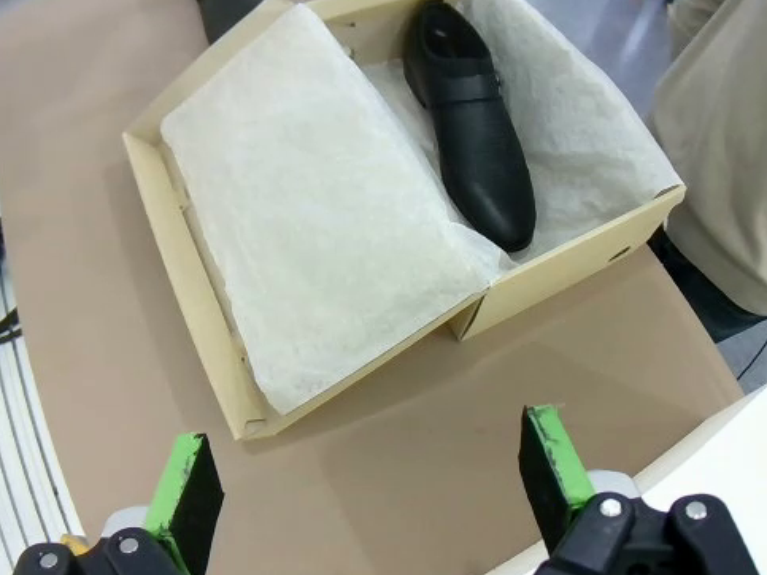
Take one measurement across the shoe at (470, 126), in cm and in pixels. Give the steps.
Actual size: about 7.0 cm
Endpoints: (437, 137), (507, 114)
Apparent size = sqrt((507 - 437)^2 + (137 - 114)^2) = 74 px
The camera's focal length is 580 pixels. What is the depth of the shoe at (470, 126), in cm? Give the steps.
Depth = focal length * actual size / apparent size = 580 * 7.0 / 74 = 54.9 cm
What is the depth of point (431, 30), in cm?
55.5
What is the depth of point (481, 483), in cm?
44.4
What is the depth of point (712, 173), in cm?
59.4
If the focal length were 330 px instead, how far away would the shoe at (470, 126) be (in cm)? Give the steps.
Depth = focal length * actual size / apparent size = 330 * 7.0 / 74 = 31.2 cm
